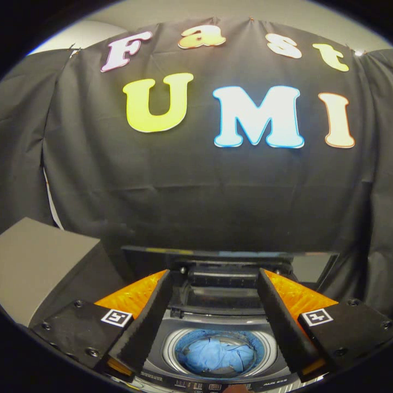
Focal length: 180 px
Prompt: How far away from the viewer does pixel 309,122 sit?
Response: roughly 55.0 centimetres

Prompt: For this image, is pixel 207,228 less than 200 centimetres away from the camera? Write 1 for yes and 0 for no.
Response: 1

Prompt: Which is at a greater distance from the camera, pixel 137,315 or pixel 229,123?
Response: pixel 229,123

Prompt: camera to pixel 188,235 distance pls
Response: roughly 80.2 centimetres

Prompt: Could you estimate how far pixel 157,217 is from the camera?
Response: roughly 80.3 centimetres

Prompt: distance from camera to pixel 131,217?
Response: roughly 81.1 centimetres

